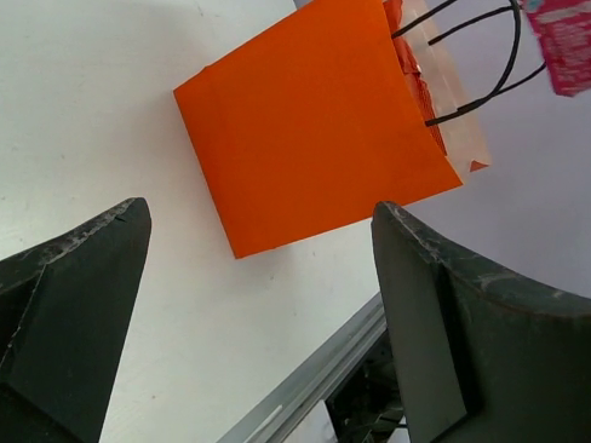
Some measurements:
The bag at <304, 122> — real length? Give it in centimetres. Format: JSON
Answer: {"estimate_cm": 28.8}
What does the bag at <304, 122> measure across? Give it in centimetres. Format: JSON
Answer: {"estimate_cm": 19.6}
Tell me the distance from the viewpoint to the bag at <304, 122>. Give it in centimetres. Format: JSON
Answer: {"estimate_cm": 44.3}
